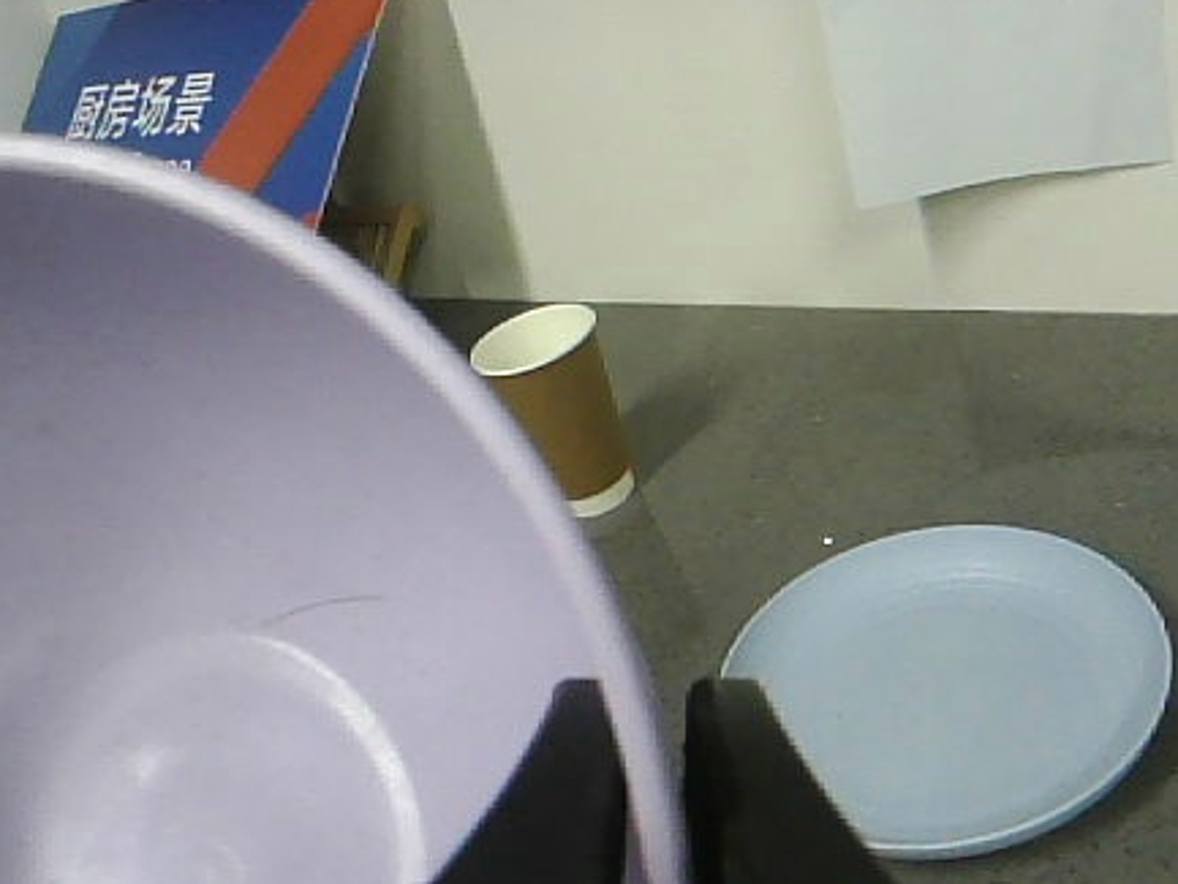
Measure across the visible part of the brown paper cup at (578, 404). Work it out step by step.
True size ≈ 14.2 cm
Edge pixels: (516, 315), (633, 482)
Apparent size = √((633 − 516)² + (482 − 315)²) = 204 px
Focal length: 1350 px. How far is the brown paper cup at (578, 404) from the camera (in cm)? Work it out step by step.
Distance from the camera = focal length × true size ÷ apparent size = 1350 × 14.2 ÷ 204 = 94.0 cm
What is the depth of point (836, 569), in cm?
75.9
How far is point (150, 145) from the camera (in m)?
1.259
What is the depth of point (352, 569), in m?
0.162
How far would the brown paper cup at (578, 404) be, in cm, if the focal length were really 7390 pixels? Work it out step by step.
Distance from the camera = focal length × true size ÷ apparent size = 7390 × 14.2 ÷ 204 = 514.4 cm
